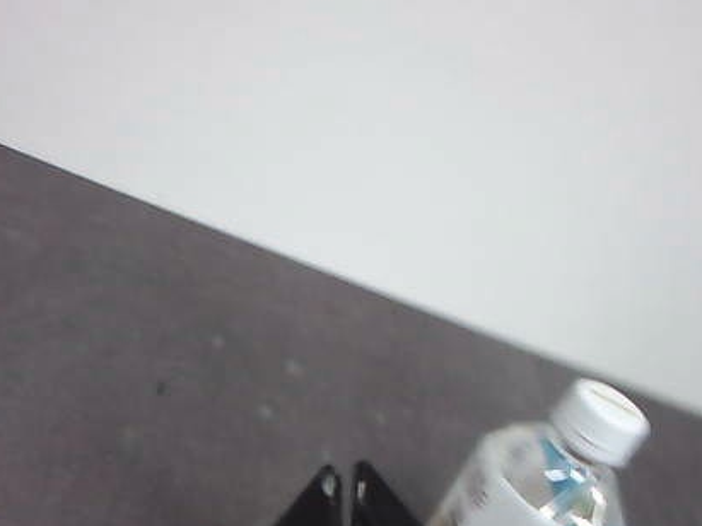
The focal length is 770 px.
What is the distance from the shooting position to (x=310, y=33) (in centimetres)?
67.8

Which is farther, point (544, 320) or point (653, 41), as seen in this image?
point (544, 320)

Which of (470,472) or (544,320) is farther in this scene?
(544,320)

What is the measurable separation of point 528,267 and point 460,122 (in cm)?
16.8

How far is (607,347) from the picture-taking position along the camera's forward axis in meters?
0.820

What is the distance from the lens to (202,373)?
56.1 centimetres

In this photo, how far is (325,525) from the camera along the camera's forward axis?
0.322 feet

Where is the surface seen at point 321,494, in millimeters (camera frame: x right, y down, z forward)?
(-4, 33, 109)

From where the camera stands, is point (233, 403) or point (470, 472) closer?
point (470, 472)

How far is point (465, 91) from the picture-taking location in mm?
698

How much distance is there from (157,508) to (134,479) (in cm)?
2.5

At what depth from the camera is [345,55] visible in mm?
686

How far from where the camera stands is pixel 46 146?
0.730m

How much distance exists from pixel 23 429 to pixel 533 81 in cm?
49.9

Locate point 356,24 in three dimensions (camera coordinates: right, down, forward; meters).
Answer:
(0.004, -0.203, 0.674)

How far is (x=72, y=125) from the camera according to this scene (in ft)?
2.365

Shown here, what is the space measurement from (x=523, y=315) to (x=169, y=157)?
1.273ft
